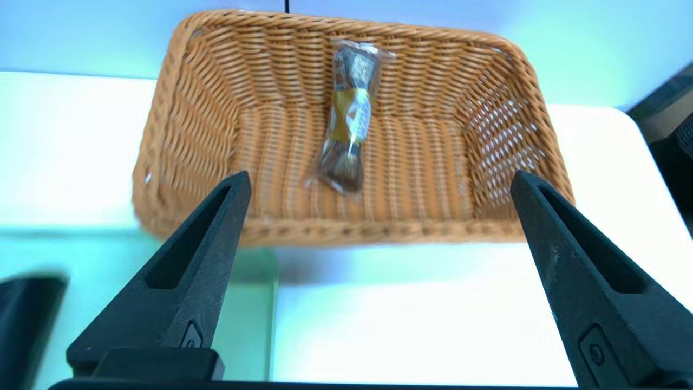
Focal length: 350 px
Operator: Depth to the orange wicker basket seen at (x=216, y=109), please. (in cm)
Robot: roughly 30.6 centimeters
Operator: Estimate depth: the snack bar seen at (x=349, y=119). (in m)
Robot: roughly 0.284 meters
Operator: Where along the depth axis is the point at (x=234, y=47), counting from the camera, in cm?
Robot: roughly 30.4 centimeters
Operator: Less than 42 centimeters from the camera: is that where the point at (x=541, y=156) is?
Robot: yep
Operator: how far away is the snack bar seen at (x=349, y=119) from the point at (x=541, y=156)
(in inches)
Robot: roughly 5.9 inches
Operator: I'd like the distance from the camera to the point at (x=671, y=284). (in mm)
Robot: roughly 322 millimeters
